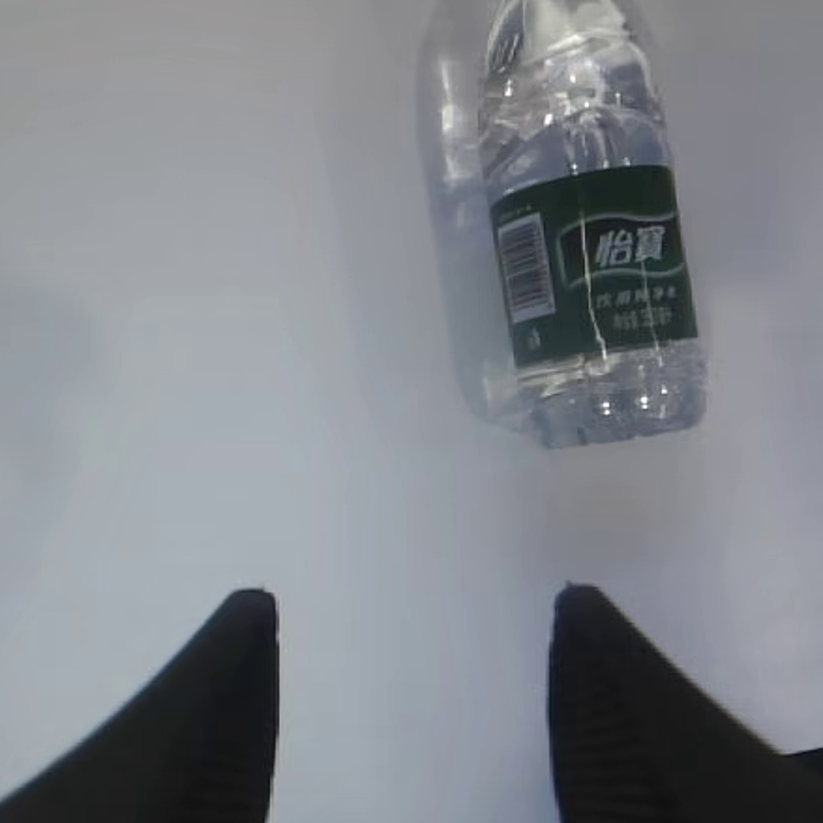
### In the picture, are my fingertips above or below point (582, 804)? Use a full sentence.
In the picture, the fingertips are above point (582, 804).

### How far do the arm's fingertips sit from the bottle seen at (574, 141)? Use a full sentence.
The bottle seen at (574, 141) lies roughly 202 mm from the fingertips.

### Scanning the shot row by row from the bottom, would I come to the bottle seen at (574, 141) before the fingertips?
No.

